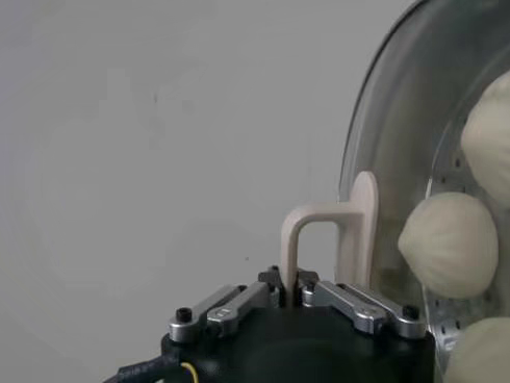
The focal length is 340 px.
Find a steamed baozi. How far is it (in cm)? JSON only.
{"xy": [447, 245], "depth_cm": 22.8}
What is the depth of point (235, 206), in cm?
50.1
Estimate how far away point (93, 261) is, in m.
0.520
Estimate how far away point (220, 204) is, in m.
0.501
